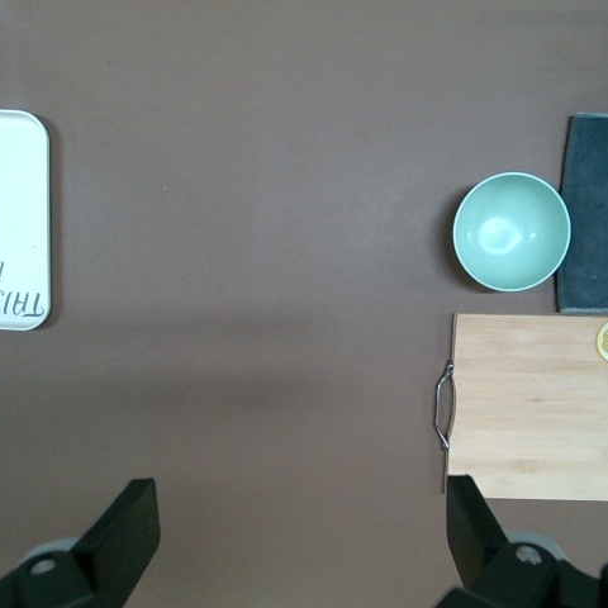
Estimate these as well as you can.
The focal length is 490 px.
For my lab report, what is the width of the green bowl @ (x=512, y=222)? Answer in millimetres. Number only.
130
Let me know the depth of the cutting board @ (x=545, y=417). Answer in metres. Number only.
0.614
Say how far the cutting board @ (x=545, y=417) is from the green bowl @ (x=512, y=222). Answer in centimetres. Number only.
24.8
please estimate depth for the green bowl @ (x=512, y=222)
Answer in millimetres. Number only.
586
